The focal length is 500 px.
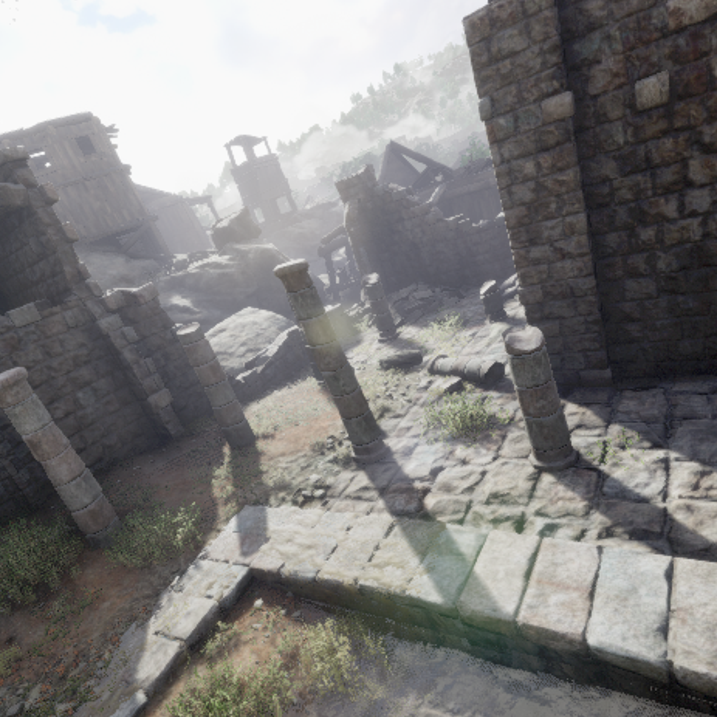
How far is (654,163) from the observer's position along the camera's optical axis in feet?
24.9

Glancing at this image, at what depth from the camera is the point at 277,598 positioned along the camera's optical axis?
6941mm

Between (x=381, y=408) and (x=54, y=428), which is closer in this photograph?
(x=54, y=428)

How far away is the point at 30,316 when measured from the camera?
10.6 metres

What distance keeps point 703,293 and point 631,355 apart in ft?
5.18

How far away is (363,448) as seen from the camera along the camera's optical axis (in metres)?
9.35

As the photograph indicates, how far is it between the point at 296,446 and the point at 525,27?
8466 mm

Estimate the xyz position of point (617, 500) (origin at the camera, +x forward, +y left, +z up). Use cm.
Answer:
(638, -342, -189)

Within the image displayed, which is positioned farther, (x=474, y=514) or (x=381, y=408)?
(x=381, y=408)

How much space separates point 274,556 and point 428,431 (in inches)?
158

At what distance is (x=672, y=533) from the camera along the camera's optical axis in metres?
5.60

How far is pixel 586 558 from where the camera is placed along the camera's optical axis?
208 inches

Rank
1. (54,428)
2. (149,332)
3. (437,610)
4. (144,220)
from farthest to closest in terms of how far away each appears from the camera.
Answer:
(144,220), (149,332), (54,428), (437,610)

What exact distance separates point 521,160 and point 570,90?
3.74ft

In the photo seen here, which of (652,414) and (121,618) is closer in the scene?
(121,618)

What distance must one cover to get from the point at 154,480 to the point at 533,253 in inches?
350

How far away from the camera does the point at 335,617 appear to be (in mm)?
6385

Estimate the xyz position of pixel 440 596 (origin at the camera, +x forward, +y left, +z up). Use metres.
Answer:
(5.43, -0.93, -2.69)

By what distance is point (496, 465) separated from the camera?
7.99 meters

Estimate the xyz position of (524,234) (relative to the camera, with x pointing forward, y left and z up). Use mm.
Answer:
(8715, -2910, 2146)

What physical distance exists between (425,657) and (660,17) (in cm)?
886

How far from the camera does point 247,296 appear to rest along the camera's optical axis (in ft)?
80.7

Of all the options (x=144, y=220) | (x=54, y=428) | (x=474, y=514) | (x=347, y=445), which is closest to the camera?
(x=474, y=514)
